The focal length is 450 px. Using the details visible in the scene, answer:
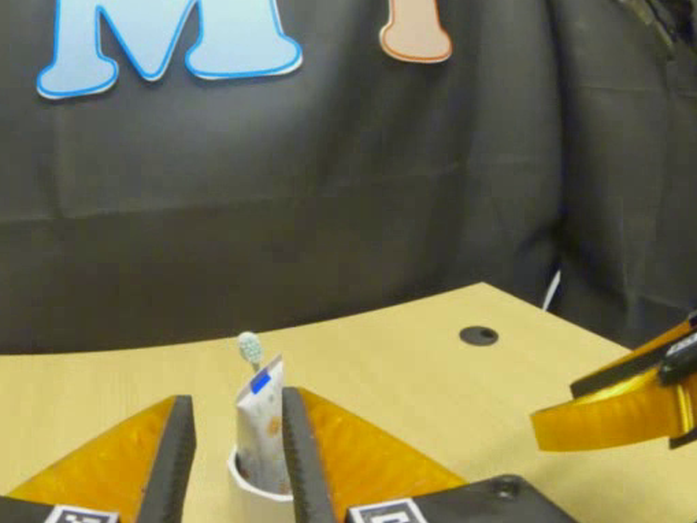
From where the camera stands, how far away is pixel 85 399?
0.440 meters

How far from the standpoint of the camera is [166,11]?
0.554m

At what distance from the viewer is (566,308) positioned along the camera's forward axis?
99.7cm

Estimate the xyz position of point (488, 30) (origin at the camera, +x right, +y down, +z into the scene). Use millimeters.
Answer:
(360, -566, 845)

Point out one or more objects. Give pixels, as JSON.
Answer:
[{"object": "cup", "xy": [260, 501]}, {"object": "toothbrush", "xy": [251, 352]}, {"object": "toothpaste", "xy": [260, 433]}]

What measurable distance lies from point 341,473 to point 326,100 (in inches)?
28.38

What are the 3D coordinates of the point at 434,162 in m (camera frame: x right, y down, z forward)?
(0.178, -0.214, 0.840)

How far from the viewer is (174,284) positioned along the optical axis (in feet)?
2.188

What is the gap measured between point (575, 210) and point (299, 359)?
0.772 meters

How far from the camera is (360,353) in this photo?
23.63 inches

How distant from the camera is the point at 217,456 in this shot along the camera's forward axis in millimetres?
389

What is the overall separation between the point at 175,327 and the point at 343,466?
2.145 ft

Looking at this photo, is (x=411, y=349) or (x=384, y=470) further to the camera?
(x=411, y=349)

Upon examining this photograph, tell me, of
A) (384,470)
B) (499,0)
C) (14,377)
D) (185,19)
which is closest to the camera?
(384,470)

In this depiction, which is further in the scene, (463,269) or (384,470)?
(463,269)

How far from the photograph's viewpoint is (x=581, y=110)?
886 mm

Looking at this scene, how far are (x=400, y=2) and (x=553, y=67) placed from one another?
1.520ft

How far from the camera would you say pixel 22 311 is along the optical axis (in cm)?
56.2
